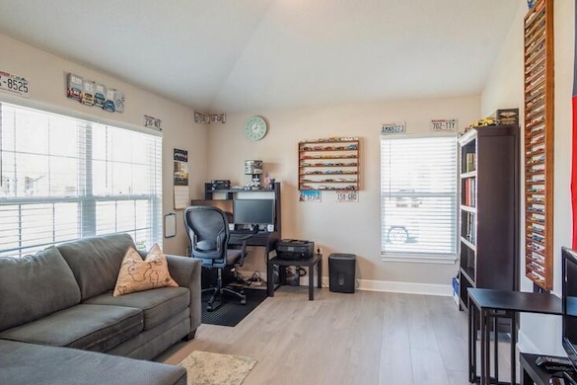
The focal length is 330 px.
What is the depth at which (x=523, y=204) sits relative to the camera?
2.57 m

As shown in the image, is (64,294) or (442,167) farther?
(442,167)

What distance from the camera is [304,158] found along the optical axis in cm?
428

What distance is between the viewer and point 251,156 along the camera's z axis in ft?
14.8

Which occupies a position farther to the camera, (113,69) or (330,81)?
(330,81)

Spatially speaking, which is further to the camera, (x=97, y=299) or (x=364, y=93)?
(x=364, y=93)

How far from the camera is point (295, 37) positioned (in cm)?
319

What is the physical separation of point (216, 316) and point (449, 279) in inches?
105

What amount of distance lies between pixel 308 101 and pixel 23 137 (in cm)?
288

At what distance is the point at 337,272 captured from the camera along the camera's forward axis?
3956 millimetres

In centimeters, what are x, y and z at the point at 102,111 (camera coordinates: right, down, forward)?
(-168, -73, 303)

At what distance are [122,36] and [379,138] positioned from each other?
2.86 m

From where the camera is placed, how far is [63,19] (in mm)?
2361

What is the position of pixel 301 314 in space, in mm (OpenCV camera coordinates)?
(131, 1219, 3276)

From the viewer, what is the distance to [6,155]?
7.58 feet

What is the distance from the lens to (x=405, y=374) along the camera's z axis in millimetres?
2186

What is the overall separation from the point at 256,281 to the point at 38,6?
11.4 feet

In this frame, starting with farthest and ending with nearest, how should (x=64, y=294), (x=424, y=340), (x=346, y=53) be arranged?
(x=346, y=53), (x=424, y=340), (x=64, y=294)

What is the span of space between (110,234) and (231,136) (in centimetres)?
219

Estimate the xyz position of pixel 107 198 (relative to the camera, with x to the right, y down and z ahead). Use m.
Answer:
(-1.70, 0.06, 3.14)

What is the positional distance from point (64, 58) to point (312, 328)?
305 cm

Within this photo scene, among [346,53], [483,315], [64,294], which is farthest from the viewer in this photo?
[346,53]

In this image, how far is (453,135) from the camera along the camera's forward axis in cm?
381
